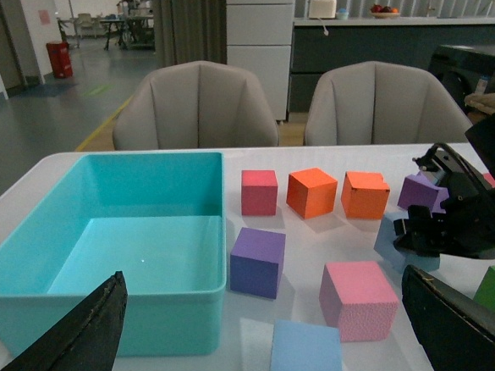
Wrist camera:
**Sideways adjustment for the block at (305, 367) in millimeters? No need to be exact. Return JSON. Count right as positive.**
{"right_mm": 59}

**Distance the end effector must still advance to draw even with the block at (305, 367) in millimeters? No need to be exact. Return JSON.**
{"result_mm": 92}

